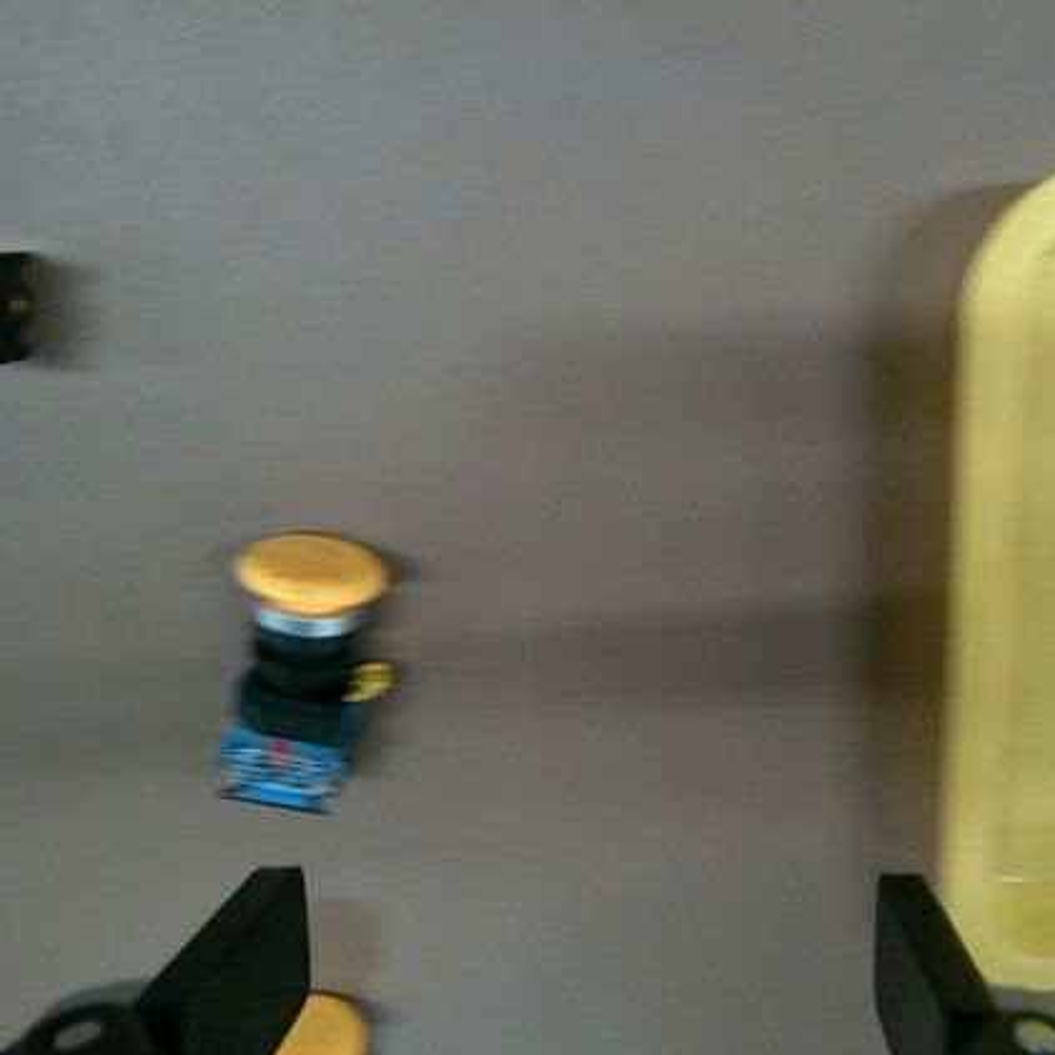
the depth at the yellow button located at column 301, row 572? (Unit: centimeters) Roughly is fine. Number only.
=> 27
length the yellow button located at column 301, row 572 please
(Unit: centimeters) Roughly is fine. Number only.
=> 4
